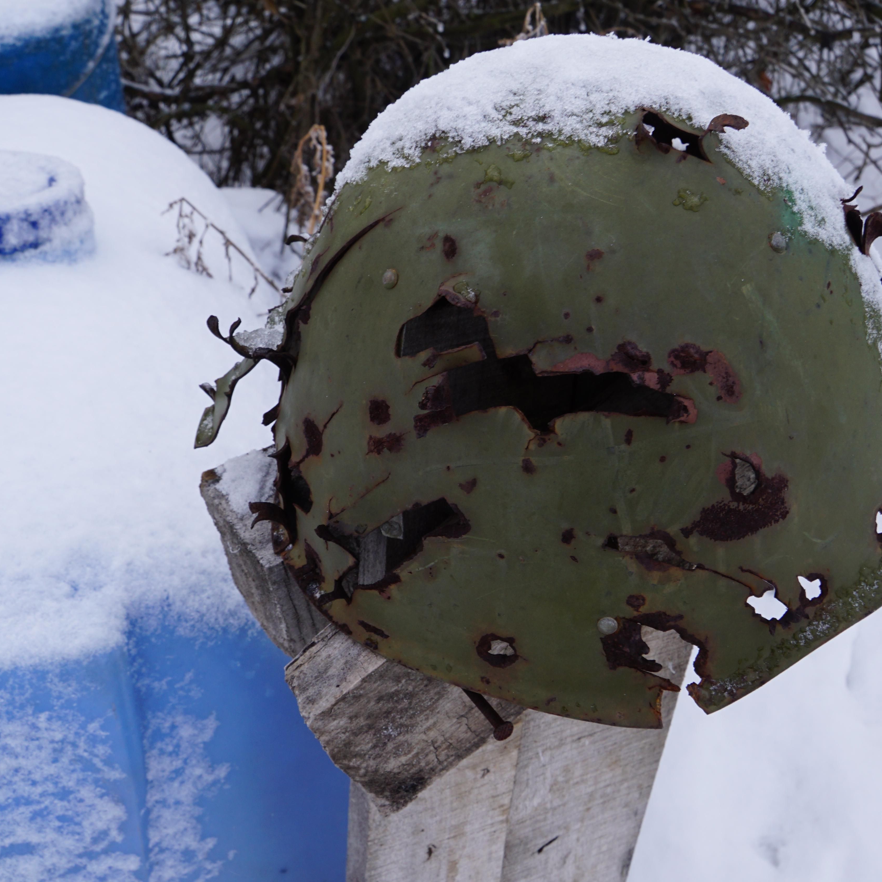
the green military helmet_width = 26 cm
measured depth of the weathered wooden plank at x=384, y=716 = 56 cm
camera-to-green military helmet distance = 52 cm
